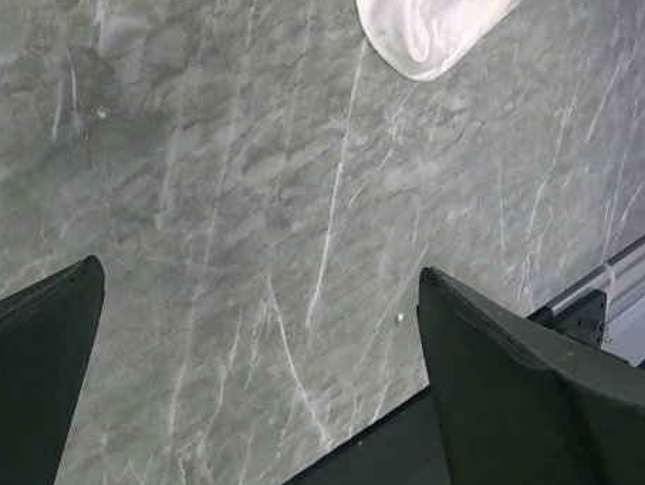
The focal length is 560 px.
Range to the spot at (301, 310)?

33.4 cm

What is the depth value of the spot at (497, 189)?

42.6 cm

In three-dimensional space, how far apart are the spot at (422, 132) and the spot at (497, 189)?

10.1 cm

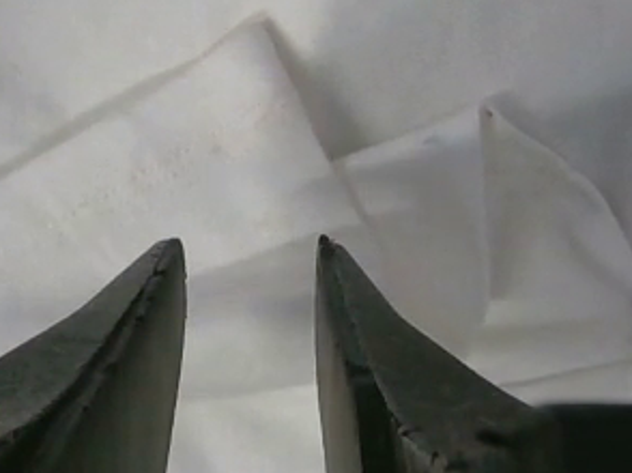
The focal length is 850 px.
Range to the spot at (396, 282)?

18.2 cm

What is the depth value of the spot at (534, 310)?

17.4 cm

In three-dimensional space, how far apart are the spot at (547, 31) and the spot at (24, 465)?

12.2 cm

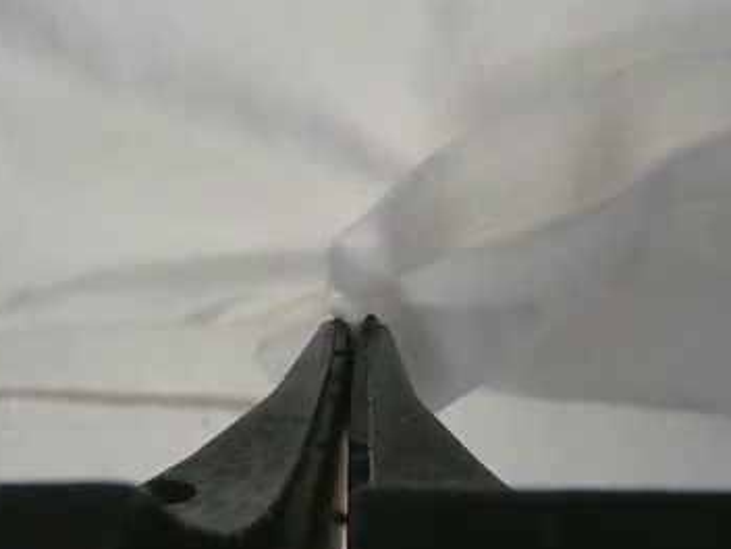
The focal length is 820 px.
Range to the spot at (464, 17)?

19.4 cm

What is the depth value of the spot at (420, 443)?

9.2 cm

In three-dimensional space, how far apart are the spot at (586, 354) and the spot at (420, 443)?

12.7 cm

